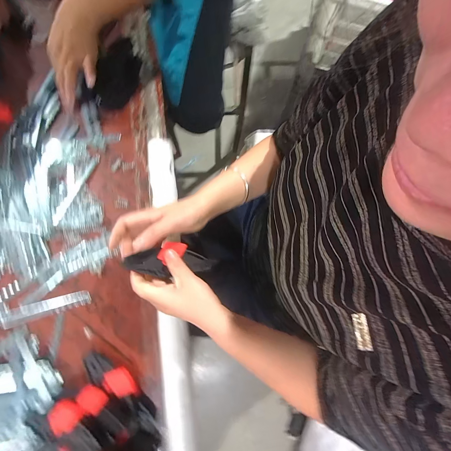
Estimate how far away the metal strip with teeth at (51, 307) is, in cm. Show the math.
Endpoints: (0, 321), (91, 298)
True span ≈ 15.9 cm
Span in pixels = sqrt((91 - 0)^2 + (321 - 298)^2) = 94 px
Focal length ≈ 230 px
Distance = focal length * true span / span in pixels = 230 * 15.9 / 94 = 38.9 cm
